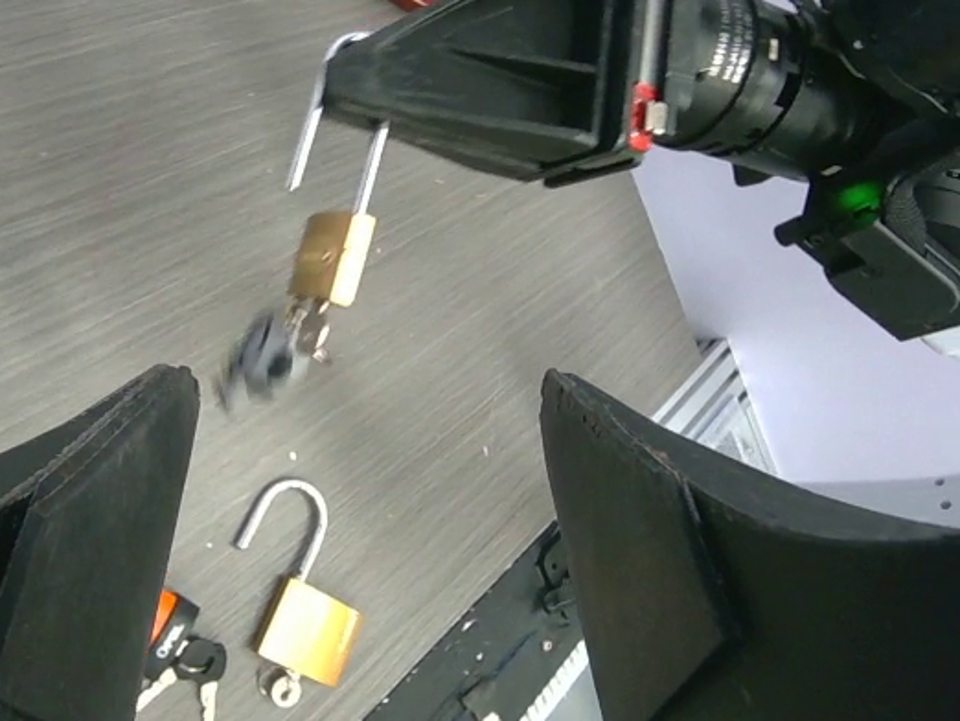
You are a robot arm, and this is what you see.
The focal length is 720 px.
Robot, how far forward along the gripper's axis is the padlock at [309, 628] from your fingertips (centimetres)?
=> 5 cm
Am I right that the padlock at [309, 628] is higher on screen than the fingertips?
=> No
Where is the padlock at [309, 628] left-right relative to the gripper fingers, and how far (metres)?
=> Left 0.04 m
